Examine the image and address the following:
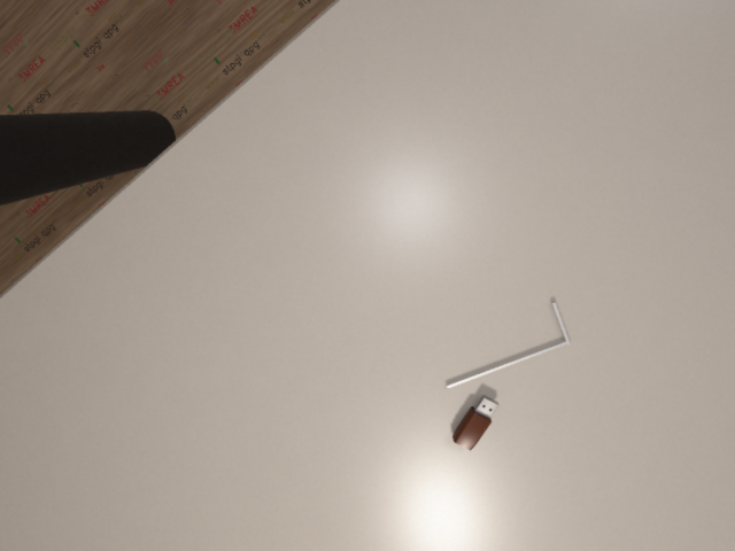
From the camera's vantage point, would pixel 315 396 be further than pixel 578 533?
No

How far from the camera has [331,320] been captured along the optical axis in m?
0.388

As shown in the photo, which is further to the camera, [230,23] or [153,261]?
[230,23]

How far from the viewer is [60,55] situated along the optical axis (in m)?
0.973

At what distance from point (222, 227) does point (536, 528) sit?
312 millimetres

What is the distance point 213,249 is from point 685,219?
0.974ft

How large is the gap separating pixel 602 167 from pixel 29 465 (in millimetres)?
444

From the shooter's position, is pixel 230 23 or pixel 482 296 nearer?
pixel 482 296

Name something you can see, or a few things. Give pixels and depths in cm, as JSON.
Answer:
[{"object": "hex key", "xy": [525, 356], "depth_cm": 38.8}, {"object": "USB stick", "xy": [474, 423], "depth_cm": 39.5}]

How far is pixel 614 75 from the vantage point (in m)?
0.340

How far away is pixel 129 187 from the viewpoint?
36.6 centimetres

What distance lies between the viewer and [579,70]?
34.0 centimetres

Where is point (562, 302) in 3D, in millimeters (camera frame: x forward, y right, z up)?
(380, 126, -18)

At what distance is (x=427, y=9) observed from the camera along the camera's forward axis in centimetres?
33.3

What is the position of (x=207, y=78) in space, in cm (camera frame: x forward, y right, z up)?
(97.7, -26.8, 32.9)

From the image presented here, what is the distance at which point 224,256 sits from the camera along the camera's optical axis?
0.377 m

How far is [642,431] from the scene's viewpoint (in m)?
0.405

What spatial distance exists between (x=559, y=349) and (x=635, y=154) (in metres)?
0.132
